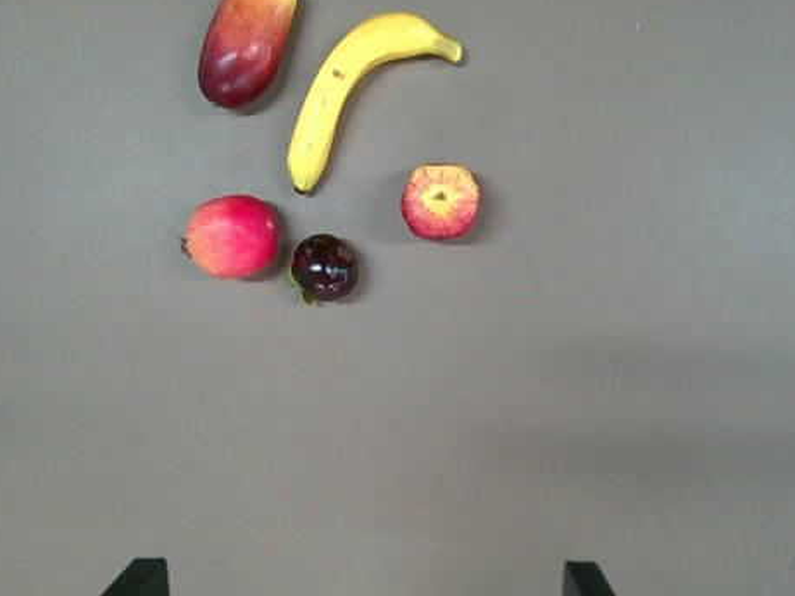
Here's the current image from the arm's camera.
### To pick up the small apple at (442,197), how wide is it across (cm)?
6.5 cm.

### The banana at (395,35) to the small apple at (442,197), how far (cm)?
15.1 cm.

### how far away is the dark round fruit at (323,266) from the camera in this shot
In cm, please.
58.4 cm.

### Is the dark round fruit at (323,266) small enough across to fit a 10 cm opening? Write 1 for yes and 0 for no.
1

